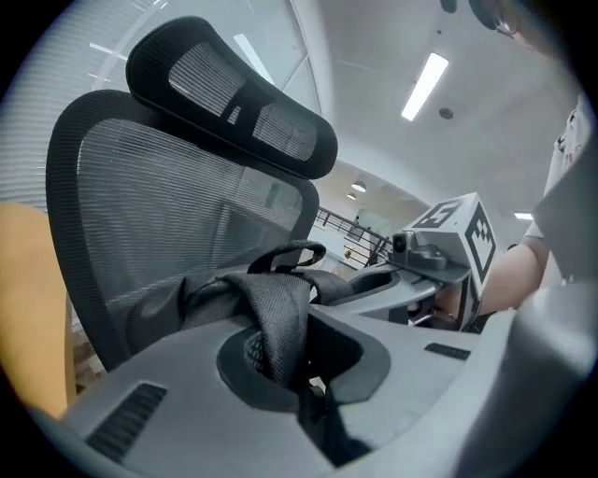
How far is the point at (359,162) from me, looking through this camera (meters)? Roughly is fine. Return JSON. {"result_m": 2.68}
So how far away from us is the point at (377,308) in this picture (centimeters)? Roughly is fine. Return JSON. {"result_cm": 9}
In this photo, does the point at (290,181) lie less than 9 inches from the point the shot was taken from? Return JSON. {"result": false}
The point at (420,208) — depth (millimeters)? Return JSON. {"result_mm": 3711}
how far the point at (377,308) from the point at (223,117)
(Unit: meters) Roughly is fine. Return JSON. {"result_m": 0.30}
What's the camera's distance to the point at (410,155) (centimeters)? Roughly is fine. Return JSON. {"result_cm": 225}
